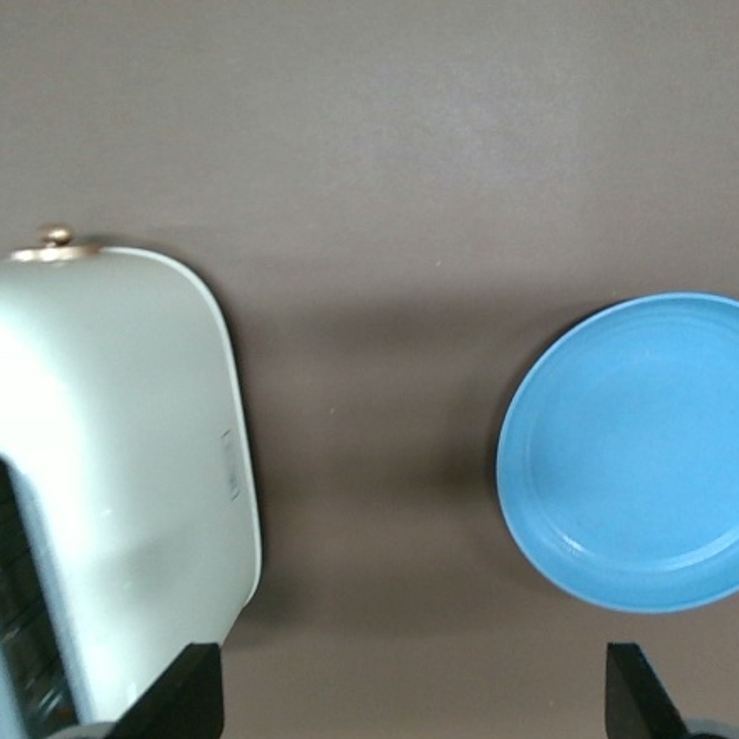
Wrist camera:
I need to move sideways to line up with the white toaster, and the move is 0.126 m to the left.
In the gripper's forward direction, the gap from the tips to the white toaster measures 0.075 m.
In the photo, the blue plate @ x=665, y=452 is found to the right of the gripper.
Counting only the direction the gripper points, the blue plate is ahead of the jaw tips by 0.234 m.
To aim directly at the blue plate, the end effector must shift, in its own camera frame, up.
